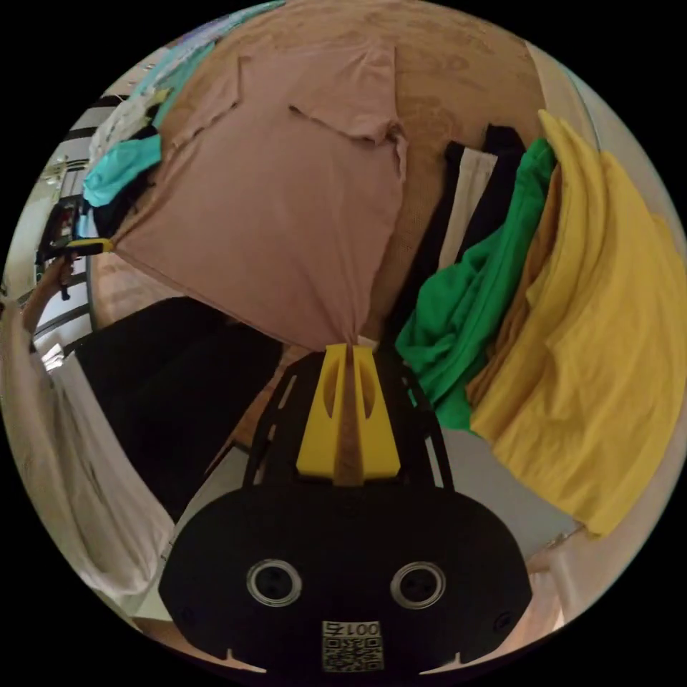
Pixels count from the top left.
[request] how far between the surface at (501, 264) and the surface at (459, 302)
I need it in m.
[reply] 0.061 metres
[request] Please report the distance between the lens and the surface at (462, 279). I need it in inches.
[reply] 7.4 inches
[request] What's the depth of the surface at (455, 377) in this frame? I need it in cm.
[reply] 20.5 centimetres
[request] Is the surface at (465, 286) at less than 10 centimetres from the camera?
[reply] No
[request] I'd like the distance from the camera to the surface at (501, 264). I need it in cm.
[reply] 15.0 centimetres
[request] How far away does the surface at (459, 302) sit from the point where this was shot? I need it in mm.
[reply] 196 millimetres
